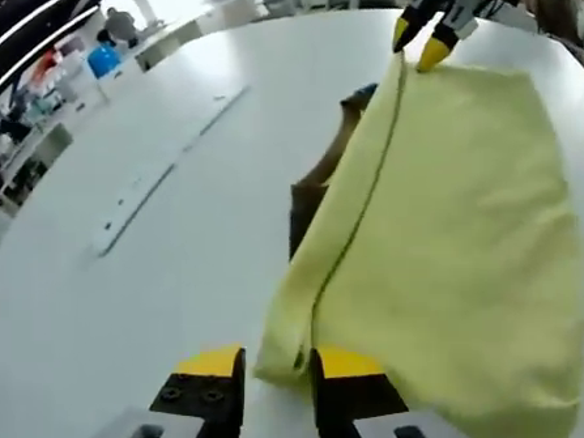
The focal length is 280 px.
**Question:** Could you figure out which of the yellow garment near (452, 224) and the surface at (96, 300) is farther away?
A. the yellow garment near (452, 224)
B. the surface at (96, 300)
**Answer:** B

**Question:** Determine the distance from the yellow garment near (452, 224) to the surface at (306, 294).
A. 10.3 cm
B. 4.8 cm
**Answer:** A

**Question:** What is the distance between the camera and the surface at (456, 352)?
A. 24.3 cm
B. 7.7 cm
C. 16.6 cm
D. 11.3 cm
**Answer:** D

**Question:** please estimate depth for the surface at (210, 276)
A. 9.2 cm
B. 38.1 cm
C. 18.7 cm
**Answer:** C

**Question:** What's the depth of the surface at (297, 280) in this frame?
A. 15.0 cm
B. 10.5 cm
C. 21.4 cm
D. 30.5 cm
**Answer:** A

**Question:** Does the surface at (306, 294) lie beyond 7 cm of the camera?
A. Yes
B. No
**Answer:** A

